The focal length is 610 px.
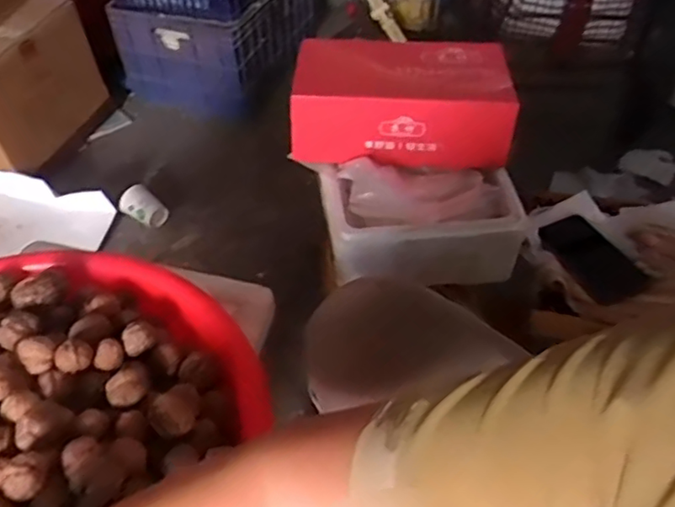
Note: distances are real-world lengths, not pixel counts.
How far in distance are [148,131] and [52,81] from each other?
0.231 meters

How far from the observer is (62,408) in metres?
0.516

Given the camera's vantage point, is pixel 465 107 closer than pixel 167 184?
Yes

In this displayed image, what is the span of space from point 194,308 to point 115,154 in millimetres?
973

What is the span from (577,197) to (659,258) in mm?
139

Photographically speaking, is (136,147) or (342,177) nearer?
(342,177)

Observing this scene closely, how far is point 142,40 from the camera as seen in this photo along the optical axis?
1420 mm

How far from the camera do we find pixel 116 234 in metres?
1.291

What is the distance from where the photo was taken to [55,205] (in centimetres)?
126.3

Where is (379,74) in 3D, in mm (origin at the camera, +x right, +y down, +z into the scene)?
(54, -230, 781)

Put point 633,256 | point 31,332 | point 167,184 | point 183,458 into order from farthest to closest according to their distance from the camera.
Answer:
point 167,184 → point 633,256 → point 31,332 → point 183,458

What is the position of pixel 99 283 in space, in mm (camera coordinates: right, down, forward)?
(-246, 31, 629)

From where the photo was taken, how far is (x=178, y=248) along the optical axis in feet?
4.227

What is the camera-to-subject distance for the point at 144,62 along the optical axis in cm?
146.8

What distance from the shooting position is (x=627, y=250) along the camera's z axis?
0.856 metres

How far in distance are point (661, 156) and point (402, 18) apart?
767mm

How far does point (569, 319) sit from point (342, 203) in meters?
0.335

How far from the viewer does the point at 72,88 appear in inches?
52.32

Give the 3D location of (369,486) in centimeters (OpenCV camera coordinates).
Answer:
(1.4, 10.5, 27.5)

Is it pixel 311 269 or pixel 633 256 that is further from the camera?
pixel 311 269

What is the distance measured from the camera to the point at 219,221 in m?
1.480

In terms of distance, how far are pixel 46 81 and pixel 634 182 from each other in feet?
4.363

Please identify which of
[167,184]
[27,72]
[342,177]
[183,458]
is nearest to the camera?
[183,458]
